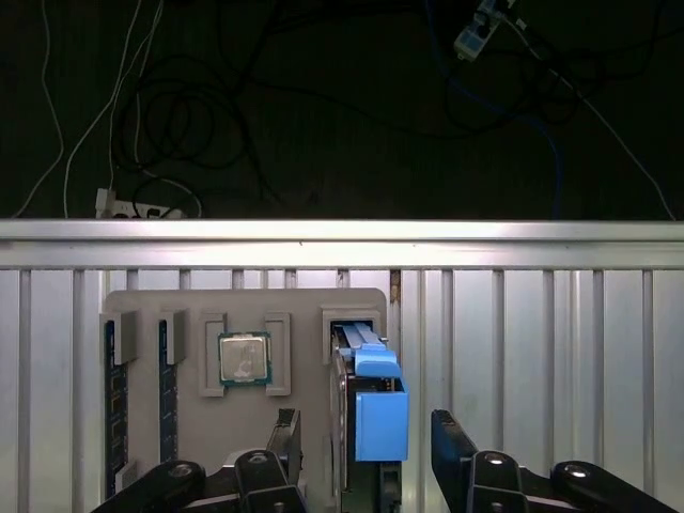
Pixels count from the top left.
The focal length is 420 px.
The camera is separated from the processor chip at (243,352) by 298 mm.
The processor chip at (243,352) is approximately 35 mm in width.
